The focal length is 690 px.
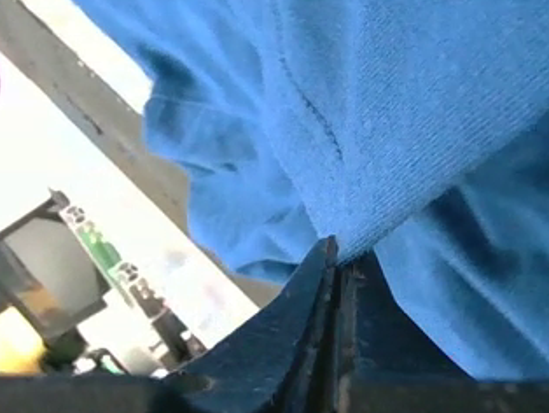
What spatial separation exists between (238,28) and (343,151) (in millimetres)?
83

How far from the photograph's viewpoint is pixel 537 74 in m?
0.096

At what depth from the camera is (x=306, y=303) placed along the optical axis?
0.347ft

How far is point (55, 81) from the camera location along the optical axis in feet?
1.636

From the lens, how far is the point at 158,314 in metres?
1.021

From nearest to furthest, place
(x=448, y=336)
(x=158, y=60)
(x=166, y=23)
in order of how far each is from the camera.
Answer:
(x=448, y=336), (x=166, y=23), (x=158, y=60)

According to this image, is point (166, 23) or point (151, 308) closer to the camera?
point (166, 23)

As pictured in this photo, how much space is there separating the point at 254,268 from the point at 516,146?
0.190 meters

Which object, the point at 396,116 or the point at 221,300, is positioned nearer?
the point at 396,116

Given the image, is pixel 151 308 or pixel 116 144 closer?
pixel 116 144

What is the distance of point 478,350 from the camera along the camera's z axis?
182mm

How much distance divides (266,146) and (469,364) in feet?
0.364

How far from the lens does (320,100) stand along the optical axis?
0.148m

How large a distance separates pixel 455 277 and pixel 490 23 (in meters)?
0.089

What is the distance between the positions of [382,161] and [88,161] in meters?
0.541

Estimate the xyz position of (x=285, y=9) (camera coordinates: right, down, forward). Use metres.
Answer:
(0.003, -0.042, 0.145)

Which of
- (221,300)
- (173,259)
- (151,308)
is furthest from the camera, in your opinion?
(151,308)

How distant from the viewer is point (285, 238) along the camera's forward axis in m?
0.259

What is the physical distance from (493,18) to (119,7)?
211mm

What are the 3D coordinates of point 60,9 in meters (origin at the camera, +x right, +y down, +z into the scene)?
(-0.114, -0.107, 0.383)

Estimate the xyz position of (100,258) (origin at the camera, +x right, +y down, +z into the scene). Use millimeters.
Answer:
(-237, 70, 998)

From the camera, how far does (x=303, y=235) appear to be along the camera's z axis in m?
0.249

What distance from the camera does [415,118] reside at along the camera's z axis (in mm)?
114
